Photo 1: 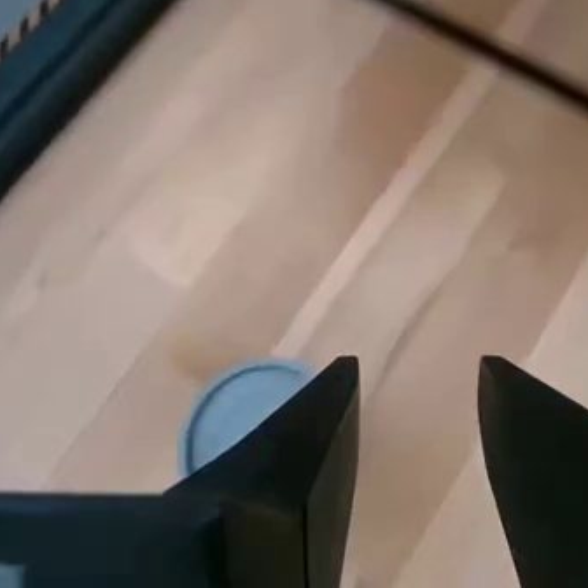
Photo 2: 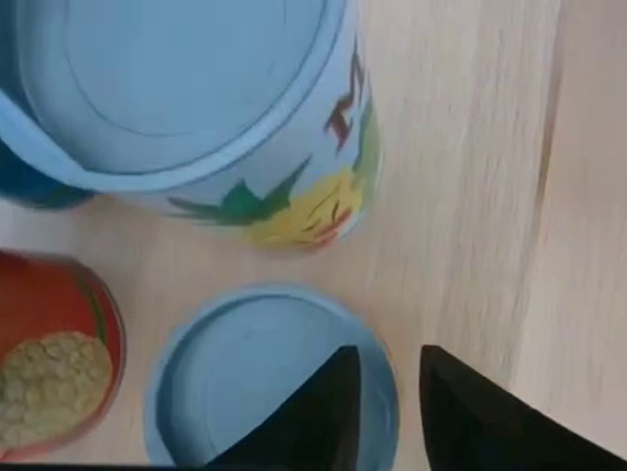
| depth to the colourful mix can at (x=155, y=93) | 7 cm |
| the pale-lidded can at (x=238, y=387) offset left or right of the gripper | left by 4 cm |
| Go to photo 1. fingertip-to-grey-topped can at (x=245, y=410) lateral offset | left by 6 cm |
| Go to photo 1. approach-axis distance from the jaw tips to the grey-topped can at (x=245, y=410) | 9 cm |
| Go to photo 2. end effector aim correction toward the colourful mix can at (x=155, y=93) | left by 4 cm and up by 6 cm |
